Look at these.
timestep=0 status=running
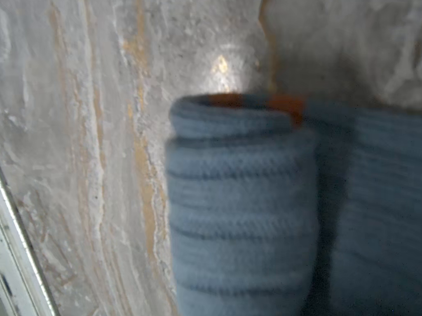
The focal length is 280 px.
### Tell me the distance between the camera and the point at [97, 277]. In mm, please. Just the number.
139

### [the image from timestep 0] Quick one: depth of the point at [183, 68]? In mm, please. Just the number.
90

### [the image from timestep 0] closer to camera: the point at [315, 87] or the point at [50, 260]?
point at [315, 87]

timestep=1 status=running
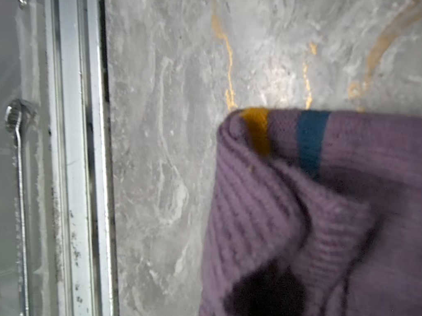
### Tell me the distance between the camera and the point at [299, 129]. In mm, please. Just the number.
82

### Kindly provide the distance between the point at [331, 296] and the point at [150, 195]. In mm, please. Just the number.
86

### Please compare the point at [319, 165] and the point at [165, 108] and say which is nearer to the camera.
point at [319, 165]

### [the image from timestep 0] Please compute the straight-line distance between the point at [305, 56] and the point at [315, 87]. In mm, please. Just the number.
8

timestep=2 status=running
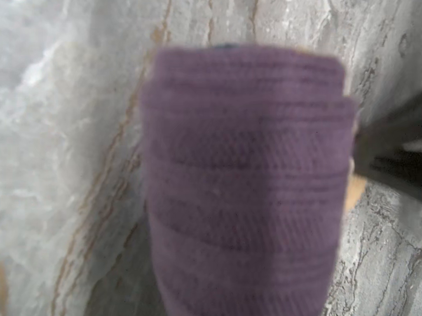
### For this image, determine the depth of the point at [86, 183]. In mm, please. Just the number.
91

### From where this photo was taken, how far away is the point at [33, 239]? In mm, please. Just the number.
86

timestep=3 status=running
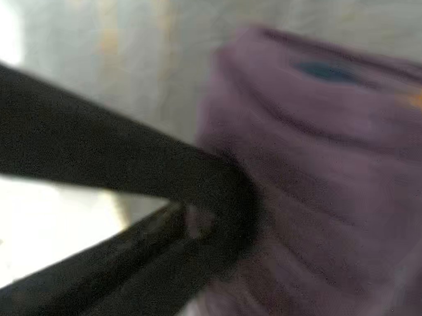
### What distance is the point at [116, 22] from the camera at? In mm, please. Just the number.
81

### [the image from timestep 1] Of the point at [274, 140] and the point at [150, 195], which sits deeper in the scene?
point at [150, 195]

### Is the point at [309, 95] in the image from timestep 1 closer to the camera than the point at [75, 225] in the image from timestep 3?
Yes

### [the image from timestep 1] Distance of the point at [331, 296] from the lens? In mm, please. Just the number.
75

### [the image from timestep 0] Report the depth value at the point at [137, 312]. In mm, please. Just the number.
131

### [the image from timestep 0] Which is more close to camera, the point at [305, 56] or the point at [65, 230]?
point at [305, 56]

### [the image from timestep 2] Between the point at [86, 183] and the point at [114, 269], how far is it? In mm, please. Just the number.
30

